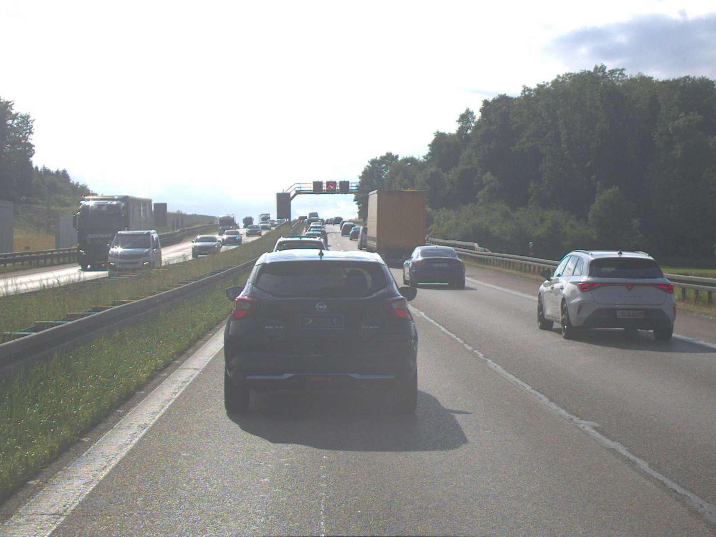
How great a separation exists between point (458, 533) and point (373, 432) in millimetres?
4358

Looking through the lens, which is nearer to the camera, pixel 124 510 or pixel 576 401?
pixel 124 510

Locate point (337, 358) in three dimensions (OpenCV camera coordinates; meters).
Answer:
(-0.17, 0.75, 12.84)

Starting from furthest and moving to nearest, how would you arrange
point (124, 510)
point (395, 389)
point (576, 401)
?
1. point (576, 401)
2. point (395, 389)
3. point (124, 510)

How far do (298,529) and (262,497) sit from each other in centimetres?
112

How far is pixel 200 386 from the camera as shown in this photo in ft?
53.8

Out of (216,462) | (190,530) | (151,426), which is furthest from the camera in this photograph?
(151,426)

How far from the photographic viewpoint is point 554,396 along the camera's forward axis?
1580 centimetres

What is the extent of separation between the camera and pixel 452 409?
14.3 metres

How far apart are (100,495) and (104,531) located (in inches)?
48.0

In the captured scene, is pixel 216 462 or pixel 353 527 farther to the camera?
pixel 216 462

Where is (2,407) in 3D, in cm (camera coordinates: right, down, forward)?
(-238, 93, 1029)

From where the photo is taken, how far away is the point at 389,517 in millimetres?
8678

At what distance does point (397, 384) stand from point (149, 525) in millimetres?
5141

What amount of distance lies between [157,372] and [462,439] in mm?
5791

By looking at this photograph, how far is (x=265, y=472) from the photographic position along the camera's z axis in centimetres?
1015

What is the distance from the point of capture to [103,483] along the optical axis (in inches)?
386

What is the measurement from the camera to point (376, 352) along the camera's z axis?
13.2 meters

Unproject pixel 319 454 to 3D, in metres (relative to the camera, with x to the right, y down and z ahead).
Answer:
(-0.28, 1.35, 11.19)

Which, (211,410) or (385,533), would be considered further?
(211,410)

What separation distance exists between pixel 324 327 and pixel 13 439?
3.75m

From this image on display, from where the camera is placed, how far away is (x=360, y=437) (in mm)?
12163

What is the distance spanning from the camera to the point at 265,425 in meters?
13.0
